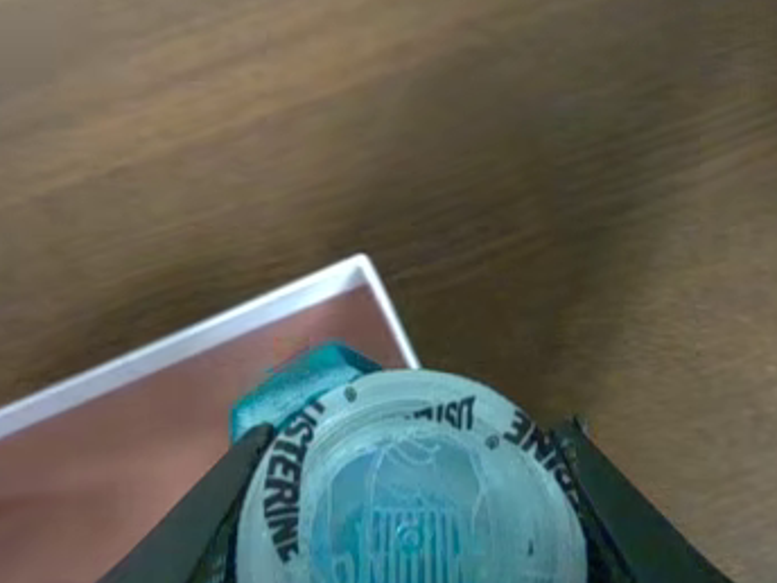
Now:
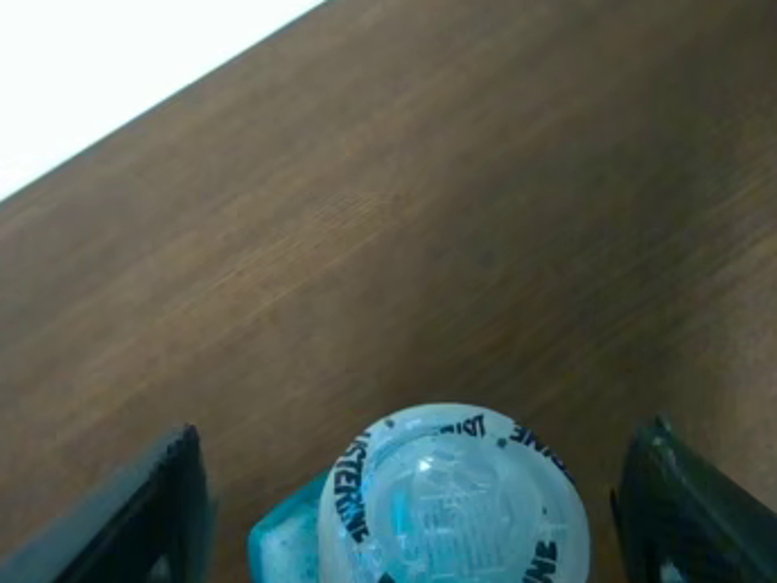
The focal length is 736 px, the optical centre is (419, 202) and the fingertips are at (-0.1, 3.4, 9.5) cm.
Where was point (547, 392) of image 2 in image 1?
[495, 241]
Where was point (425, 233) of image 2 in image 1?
[419, 83]
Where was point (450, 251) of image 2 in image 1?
[439, 104]
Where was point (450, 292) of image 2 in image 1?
[429, 139]
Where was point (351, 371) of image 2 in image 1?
[323, 187]
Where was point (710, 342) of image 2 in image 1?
[647, 230]
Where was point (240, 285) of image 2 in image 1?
[237, 92]
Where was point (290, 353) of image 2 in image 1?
[272, 159]
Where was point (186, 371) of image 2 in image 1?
[171, 155]
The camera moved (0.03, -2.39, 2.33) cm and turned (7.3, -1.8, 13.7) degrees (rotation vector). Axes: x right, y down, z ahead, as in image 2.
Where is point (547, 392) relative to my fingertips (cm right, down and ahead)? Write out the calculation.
Match in image 1: (495, 241)
Lens distortion: small
Without the rotation = (495, 241) rotated by (-7.3, 1.8, -13.7) degrees = (538, 313)
Parallax in y = 313 − 392 = -79 px
Pixels from centre = 313 − 202 = 111 px
Depth = (focal length × move down − pixels from centre × move ahead) / parallax = (736 × (-2.39) − 111 × 2.33) / (-79) = (-1759.04 − 258.63) / (-79) = -2017.67 / (-79) = 25.5 cm
Right of the camera = (x − centre x) × depth / focal length = (547 − 419) × 25.5 / 736 = 4.4 cm
Down from the camera = (y − centre y) × depth / focal length = (392 − 202) × 25.5 / 736 = 6.6 cm
Offset = (right, down, depth) − fingertips = (4.4, 6.6, 25.5) − (-0.1, 3.4, 9.5) = (4.5, 3.2, 16.0) cm
Between the fingers? no
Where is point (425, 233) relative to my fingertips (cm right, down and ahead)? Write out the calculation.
Match in image 1: (419, 83)
Lens distortion: small
Without the rotation = (419, 83) rotated by (-7.3, 1.8, -13.7) degrees = (425, 178)
Parallax in y = 178 − 233 = -55 px
Pixels from centre = 178 − 202 = -24 px
Depth = (focal length × move down − pixels from centre × move ahead) / parallax = (736 × (-2.39) − (-24) × 2.33) / (-55) = (-1759.04 − (-55.92)) / (-55) = -1703.12 / (-55) = 31.0 cm
Right of the camera = (x − centre x) × depth / focal length = (425 − 419) × 31.0 / 736 = 0.3 cm
Down from the camera = (y − centre y) × depth / focal length = (233 − 202) × 31.0 / 736 = 1.3 cm
Offset = (right, down, depth) − fingertips = (0.3, 1.3, 31.0) − (-0.1, 3.4, 9.5) = (0.4, -2.1, 21.5) cm
Between the fingers? no
